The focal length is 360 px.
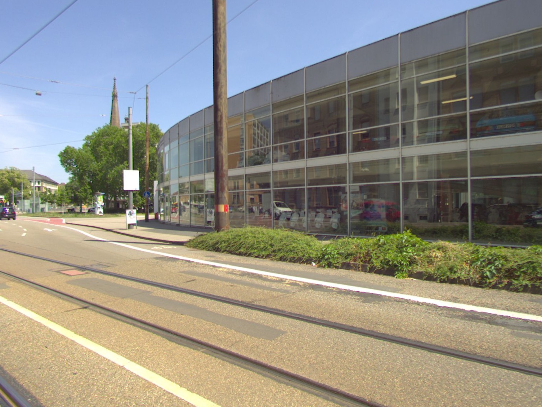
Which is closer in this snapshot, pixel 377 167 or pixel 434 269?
pixel 434 269

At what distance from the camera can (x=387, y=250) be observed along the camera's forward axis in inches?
329

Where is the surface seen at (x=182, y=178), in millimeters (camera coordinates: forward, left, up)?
(24884, 6229, 1711)

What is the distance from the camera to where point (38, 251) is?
12.0 metres

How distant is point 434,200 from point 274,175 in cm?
1568

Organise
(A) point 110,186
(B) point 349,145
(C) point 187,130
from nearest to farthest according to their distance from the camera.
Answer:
(B) point 349,145 → (C) point 187,130 → (A) point 110,186

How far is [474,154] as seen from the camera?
39.0 feet

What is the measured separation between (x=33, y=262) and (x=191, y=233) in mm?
10461

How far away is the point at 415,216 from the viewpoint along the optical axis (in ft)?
72.9

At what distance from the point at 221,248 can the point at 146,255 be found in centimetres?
236

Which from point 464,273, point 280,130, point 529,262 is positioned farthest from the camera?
point 280,130

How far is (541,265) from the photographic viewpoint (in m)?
6.53

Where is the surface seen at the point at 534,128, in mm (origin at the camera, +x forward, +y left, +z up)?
(10850, -7464, 2062)

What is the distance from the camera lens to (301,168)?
15601 mm

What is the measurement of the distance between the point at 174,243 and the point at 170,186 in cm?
1263

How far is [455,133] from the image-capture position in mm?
12156

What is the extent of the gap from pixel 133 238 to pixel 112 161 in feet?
215

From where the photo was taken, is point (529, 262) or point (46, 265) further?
point (46, 265)

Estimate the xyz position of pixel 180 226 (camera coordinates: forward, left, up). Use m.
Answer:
(24.28, 6.25, -1.56)

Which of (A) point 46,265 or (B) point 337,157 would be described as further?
(B) point 337,157

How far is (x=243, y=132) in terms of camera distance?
22666mm

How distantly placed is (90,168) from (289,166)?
223ft

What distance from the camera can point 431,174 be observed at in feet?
53.3
